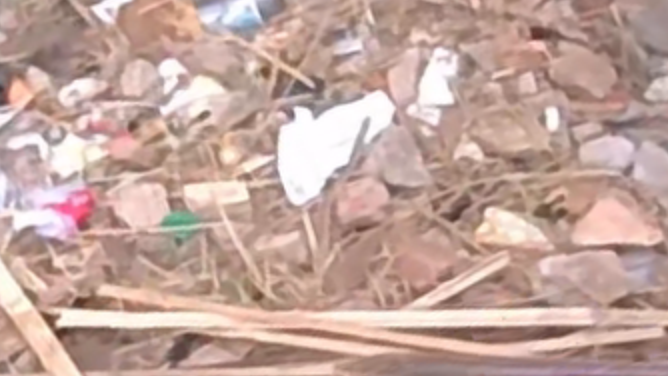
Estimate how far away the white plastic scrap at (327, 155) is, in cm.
145.6
